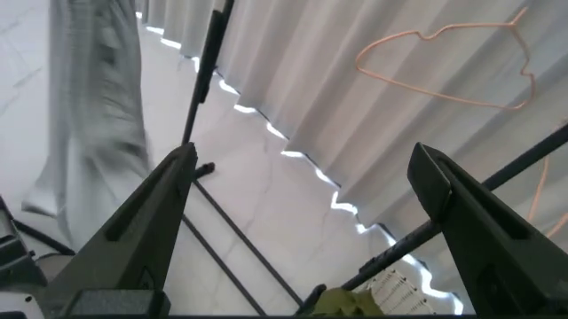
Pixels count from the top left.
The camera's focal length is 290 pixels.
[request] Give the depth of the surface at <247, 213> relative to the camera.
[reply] About 1.29m.
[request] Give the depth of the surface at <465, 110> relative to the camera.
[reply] About 1.07m.
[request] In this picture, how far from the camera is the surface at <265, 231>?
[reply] About 1.26m.
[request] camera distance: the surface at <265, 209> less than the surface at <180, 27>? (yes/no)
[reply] Yes.
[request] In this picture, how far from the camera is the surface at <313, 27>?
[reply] About 1.34m.
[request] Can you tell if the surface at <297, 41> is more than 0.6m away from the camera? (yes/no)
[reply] Yes.
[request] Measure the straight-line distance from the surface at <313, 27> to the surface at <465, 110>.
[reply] About 0.75m.
